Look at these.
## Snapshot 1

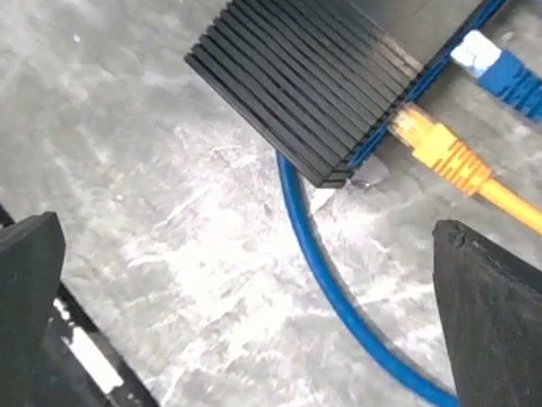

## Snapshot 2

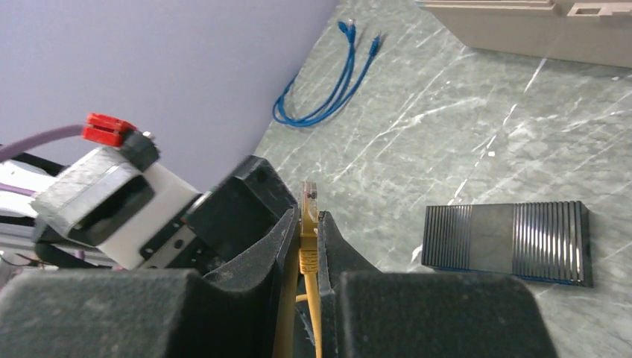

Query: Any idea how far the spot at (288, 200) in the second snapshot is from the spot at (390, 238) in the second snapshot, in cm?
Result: Approximately 24.1 centimeters.
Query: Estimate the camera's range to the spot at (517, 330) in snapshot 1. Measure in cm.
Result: Approximately 10.0 centimeters.
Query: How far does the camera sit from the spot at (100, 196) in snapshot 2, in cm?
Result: Approximately 15.0 centimeters.
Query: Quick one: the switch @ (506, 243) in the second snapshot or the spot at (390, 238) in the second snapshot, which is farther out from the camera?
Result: The spot at (390, 238) in the second snapshot.
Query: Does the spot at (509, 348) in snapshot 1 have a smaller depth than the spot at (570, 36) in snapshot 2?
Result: Yes.
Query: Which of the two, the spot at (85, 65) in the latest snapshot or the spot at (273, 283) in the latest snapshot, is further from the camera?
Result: The spot at (85, 65) in the latest snapshot.
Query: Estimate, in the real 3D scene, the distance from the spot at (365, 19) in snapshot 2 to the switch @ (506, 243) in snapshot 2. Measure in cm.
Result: Approximately 50.2 centimeters.
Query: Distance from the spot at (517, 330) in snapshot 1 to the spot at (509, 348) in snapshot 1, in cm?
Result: Approximately 0.5 centimeters.
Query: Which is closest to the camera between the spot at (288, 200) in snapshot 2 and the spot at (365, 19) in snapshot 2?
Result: The spot at (288, 200) in snapshot 2.
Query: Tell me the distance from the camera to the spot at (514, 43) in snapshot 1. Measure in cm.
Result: Approximately 22.0 centimeters.
